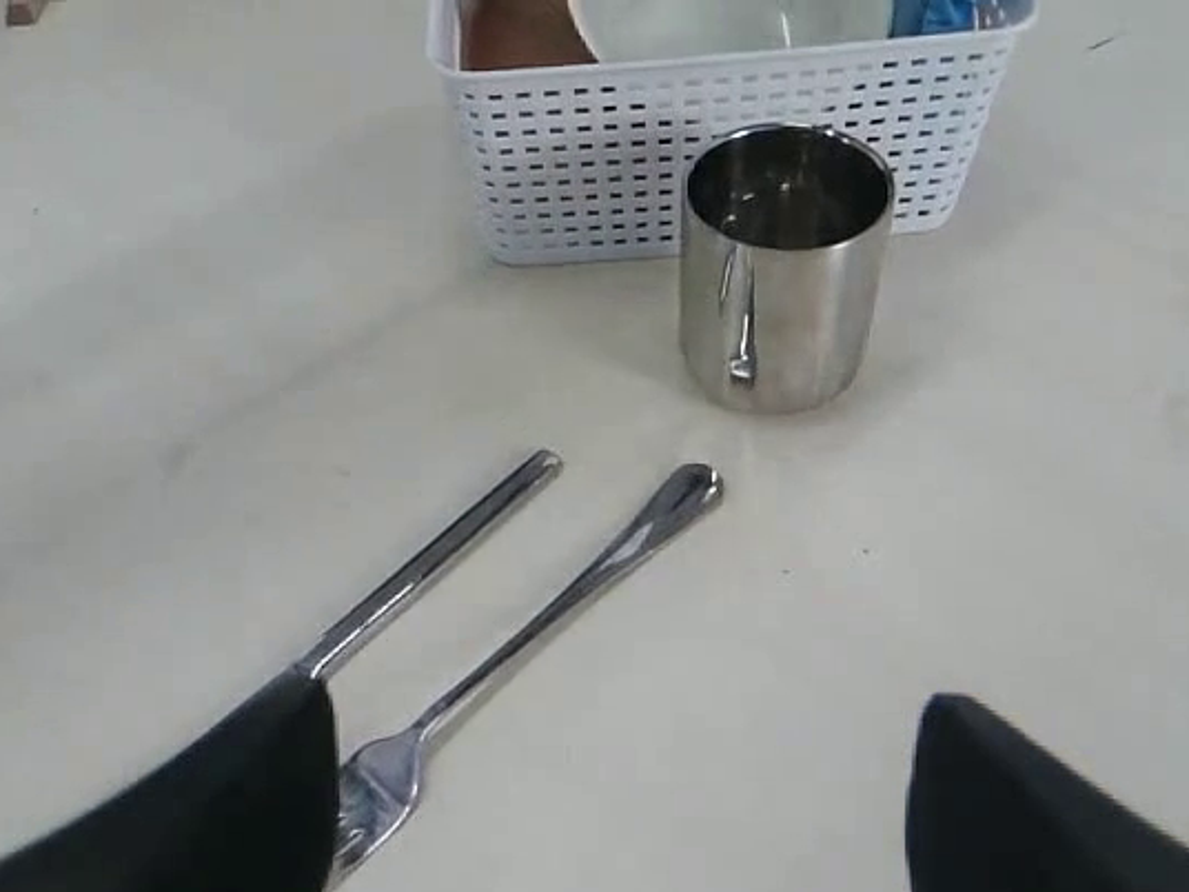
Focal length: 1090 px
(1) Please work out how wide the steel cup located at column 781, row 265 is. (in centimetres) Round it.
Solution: 7 cm
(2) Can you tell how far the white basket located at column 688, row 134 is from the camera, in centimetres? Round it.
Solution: 40 cm
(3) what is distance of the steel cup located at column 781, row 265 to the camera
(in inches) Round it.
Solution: 13 in
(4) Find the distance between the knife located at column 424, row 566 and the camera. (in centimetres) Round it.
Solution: 36 cm
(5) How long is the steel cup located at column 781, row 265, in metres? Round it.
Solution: 0.10 m
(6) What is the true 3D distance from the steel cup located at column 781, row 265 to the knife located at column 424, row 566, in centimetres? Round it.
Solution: 15 cm
